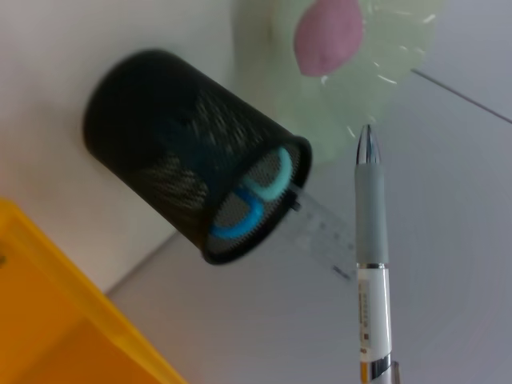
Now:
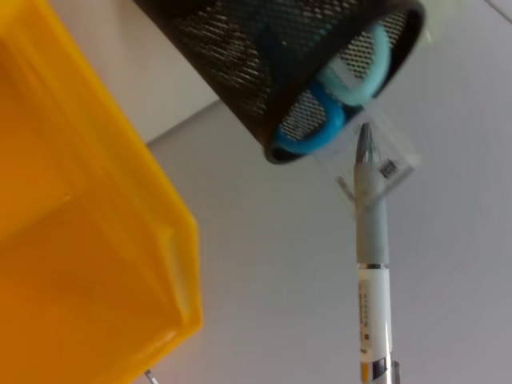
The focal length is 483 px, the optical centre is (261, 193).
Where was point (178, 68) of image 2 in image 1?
hidden
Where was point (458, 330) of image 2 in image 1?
[436, 372]
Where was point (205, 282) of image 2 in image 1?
[209, 368]
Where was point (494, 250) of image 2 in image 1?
[457, 293]
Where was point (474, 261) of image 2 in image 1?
[440, 306]
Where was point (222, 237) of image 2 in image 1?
[219, 325]
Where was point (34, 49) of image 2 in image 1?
[17, 240]
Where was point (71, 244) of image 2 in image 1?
[94, 355]
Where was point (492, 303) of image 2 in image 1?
[463, 342]
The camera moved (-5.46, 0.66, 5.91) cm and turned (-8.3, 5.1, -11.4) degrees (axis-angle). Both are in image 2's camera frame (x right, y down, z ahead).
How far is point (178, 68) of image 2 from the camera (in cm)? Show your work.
Match in image 1: hidden, so can't triangulate
Estimated depth ≈ 29.2 cm
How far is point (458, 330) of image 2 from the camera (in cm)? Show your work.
Match in image 1: (436, 372)
Lens distortion: small
Corrected for the turn = (436, 372) rotated by (8.3, -5.1, 11.4) degrees = (353, 317)
Parallax in x = 353 − 458 = -105 px
Pixels from centre = 353 − 261 = 92 px
Depth = (focal length × move right − pixels from centre × move ahead) ÷ parallax = (483 × (-5.46) − 92 × 5.91) ÷ (-105) = (-2637.18 − 543.72) ÷ (-105) = -3180.9 ÷ (-105) = 30.3 cm
